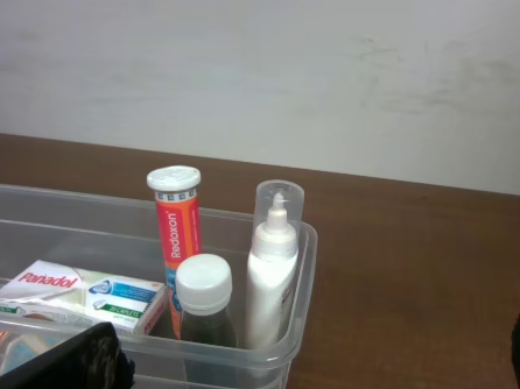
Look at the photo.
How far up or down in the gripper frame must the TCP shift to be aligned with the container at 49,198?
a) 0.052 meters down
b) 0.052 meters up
a
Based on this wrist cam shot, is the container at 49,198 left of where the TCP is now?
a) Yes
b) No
a
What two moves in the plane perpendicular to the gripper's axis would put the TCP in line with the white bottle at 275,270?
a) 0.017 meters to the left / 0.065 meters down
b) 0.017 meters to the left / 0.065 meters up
a
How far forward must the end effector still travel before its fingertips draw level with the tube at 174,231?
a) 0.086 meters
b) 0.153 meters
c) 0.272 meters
b
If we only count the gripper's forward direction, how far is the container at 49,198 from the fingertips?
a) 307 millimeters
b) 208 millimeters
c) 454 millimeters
b
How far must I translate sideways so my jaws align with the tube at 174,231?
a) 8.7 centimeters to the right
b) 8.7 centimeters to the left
b
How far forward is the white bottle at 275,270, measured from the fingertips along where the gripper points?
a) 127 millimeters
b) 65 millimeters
a
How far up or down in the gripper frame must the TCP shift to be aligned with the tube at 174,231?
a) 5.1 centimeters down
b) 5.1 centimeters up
a
